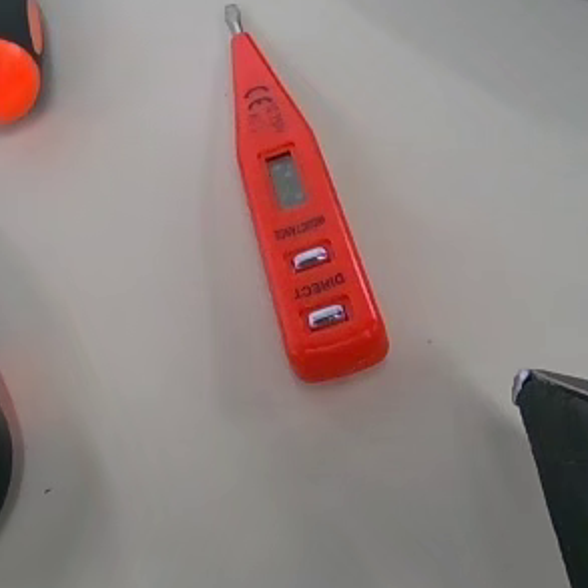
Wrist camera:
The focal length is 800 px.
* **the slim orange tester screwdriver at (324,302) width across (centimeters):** 1.5
